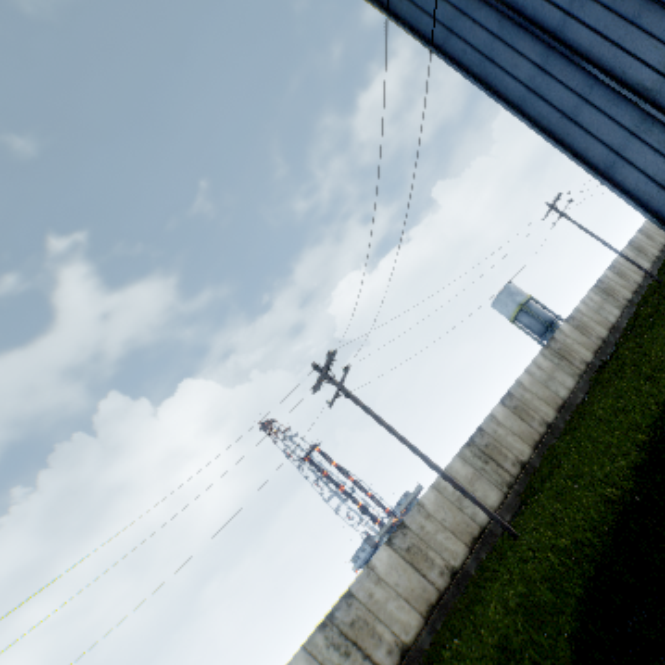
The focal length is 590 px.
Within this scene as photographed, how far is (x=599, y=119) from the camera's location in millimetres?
9894

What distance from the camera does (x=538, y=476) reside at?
975 inches

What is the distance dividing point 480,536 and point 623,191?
18.5 metres

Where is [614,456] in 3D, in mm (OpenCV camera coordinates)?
(7253, 3163, 14414)

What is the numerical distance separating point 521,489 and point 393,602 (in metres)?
8.73

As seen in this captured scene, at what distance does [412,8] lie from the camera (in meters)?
12.4

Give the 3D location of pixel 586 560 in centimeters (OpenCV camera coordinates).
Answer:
(510, 452, 1136)

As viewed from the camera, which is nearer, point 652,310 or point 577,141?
point 577,141

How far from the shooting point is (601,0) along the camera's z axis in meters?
9.35

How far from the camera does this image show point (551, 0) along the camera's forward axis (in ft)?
32.9

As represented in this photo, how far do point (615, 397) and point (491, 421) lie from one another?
9.29 metres

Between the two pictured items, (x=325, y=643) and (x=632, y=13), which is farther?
(x=325, y=643)

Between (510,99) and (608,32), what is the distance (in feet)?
7.23

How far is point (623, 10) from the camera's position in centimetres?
911

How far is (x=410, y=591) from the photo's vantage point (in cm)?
2220

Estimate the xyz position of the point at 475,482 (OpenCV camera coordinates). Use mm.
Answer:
(6638, 6779, 26570)

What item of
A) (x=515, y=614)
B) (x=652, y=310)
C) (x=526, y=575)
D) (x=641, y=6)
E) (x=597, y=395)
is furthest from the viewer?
(x=652, y=310)

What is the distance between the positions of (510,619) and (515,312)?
61.7 m

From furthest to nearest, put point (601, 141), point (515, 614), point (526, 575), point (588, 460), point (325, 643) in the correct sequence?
point (325, 643)
point (588, 460)
point (526, 575)
point (515, 614)
point (601, 141)

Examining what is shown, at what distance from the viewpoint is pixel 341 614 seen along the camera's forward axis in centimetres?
2103

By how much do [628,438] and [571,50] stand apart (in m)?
8.76

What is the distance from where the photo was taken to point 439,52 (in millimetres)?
12121
